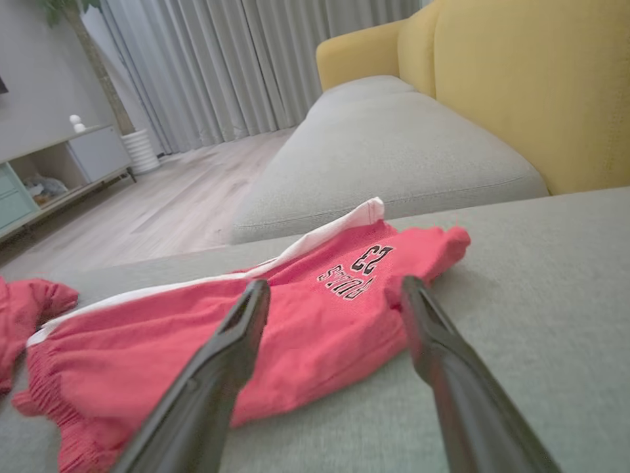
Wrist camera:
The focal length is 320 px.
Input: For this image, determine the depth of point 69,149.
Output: ~236.8 centimeters
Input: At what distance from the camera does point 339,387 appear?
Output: ~17.7 centimeters
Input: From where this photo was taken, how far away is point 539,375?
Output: ~16.1 centimeters
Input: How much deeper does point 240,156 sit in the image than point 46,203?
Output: ~69.1 centimeters
